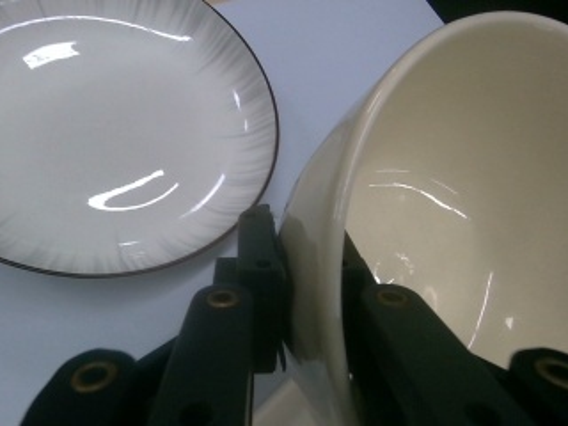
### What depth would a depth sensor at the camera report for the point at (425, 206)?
0.143 meters

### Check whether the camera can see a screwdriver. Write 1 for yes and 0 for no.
0

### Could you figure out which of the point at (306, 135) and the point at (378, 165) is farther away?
the point at (306, 135)

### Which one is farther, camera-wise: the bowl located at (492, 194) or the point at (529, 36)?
the bowl located at (492, 194)

